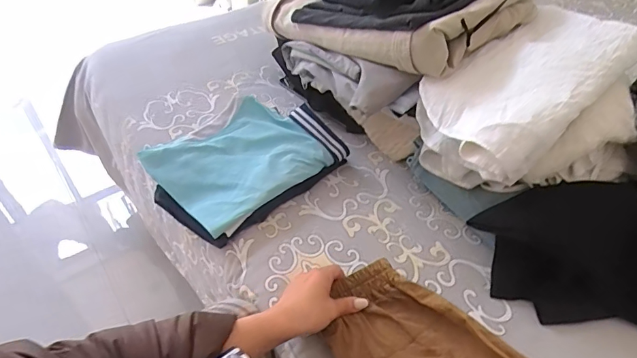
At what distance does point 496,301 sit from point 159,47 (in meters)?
0.962

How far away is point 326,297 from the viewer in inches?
21.36

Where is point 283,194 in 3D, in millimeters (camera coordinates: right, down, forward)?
(-59, 26, 739)

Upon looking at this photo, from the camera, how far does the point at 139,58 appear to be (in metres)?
1.094

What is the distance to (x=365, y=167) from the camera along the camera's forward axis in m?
0.814

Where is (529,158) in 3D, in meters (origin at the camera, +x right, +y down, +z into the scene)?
(0.267, -0.026, 0.553)

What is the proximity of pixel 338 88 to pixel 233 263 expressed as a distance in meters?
0.347

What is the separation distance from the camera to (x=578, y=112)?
1.848 ft

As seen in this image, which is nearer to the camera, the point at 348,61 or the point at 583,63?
the point at 583,63

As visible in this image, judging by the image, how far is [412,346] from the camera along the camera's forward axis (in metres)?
0.544

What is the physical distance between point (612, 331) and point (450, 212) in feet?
0.895

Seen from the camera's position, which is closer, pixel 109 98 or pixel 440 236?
pixel 440 236

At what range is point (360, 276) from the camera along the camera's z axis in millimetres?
597

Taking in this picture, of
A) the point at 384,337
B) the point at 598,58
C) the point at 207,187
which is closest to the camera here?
the point at 384,337

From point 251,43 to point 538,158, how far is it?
0.829 metres

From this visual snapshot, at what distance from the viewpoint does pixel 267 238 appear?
2.281 feet

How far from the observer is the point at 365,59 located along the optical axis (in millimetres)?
737

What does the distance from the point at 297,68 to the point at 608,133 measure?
549mm

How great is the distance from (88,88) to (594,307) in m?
1.198

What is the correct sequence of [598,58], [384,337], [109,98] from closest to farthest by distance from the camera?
[384,337]
[598,58]
[109,98]

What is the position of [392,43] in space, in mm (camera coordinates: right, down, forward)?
(114, -209, 677)

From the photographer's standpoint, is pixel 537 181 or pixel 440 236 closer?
pixel 537 181

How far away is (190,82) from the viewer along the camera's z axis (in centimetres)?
109.2
